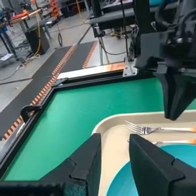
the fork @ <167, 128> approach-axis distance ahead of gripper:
35.0 cm.
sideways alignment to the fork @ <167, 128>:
Right: 16.6 cm.
